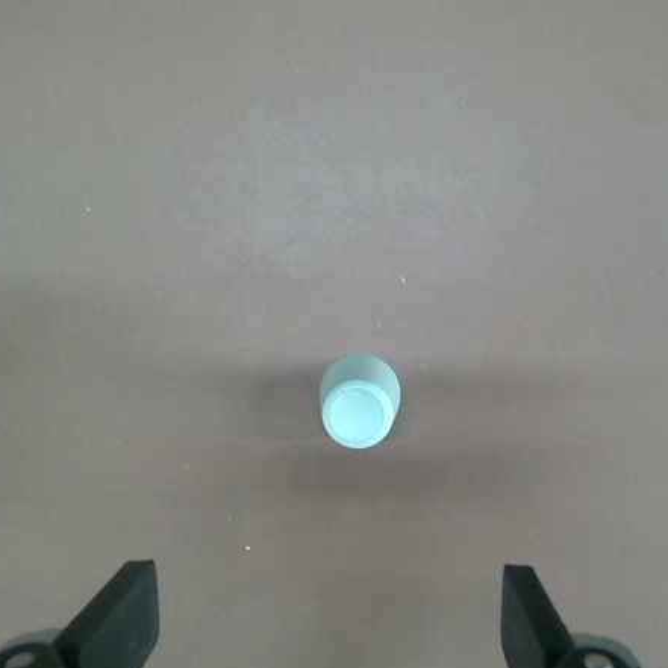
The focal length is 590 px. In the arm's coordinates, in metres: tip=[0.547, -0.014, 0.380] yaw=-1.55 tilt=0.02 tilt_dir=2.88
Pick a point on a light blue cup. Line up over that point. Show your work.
Light blue cup: pixel (359, 385)
Going straight down, the gripper lands at: (359, 392)
Offset right in the picture ≈ 0.000 m
Offset up in the picture ≈ 0.006 m
Picture right, in the arm's axes = (cos(yaw), sin(yaw)) = (cos(-1.55), sin(-1.55)) = (0.021, -1.000)
Picture up, in the arm's axes = (-sin(yaw), cos(yaw)) = (1.000, 0.021)
Move = offset right × picture right + offset up × picture up = 0.000 × (0.021, -1.000) + 0.006 × (1.000, 0.021) = (0.006, 0.000) m
Goal = tip + move = (0.547, -0.014) + (0.006, 0.000) = (0.553, -0.014) m
Length of the move = √(0.006² + 0.000²) = 0.006 m
Already lined up (within 0.02 m)? 0.006 < 0.02, so yes
